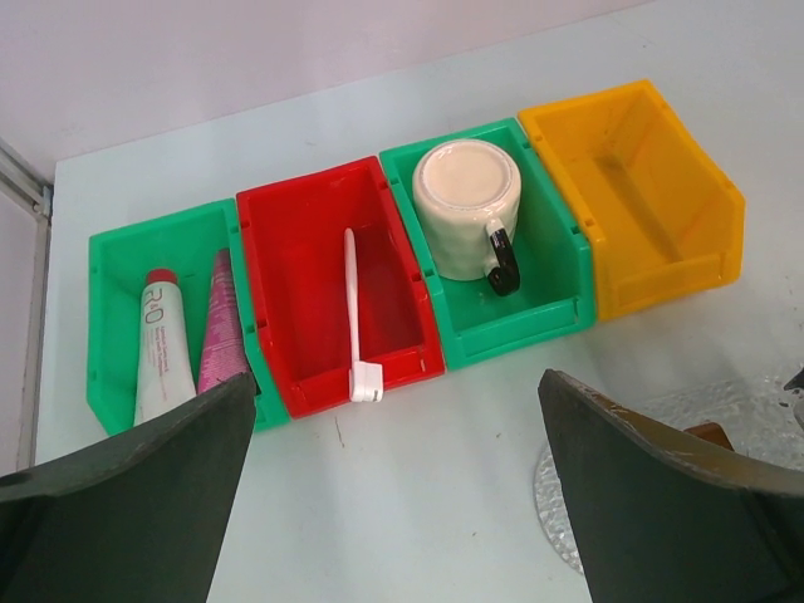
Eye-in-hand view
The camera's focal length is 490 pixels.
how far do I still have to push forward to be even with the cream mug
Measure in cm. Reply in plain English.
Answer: The gripper's remaining advance to be level with the cream mug is 20.7 cm.
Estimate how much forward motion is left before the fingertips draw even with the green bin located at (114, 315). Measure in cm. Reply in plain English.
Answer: The forward offset of the green bin located at (114, 315) from the gripper's fingertips along the gripper's axis is 15.9 cm.
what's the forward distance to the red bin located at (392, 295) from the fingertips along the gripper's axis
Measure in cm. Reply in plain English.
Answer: The gripper's remaining advance to be level with the red bin located at (392, 295) is 20.3 cm.
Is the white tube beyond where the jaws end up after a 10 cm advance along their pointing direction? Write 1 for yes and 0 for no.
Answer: 1
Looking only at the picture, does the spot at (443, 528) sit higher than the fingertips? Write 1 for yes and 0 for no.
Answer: 0.
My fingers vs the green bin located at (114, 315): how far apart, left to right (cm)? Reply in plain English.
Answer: Compared with the fingertips, the green bin located at (114, 315) sits off to the side by 22.9 cm left.
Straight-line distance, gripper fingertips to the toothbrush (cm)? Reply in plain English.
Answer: The gap from the gripper tips to the toothbrush is around 25.3 cm.
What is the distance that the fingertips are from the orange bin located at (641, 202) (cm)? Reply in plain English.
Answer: From the fingertips, the distance to the orange bin located at (641, 202) comes to 39.5 cm.
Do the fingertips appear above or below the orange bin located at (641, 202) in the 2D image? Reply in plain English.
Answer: In the 2D image, the fingertips are below the orange bin located at (641, 202).
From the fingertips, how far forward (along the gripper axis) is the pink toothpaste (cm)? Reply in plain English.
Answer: The remaining forward travel before the fingers are even with the pink toothpaste is 14.9 cm.
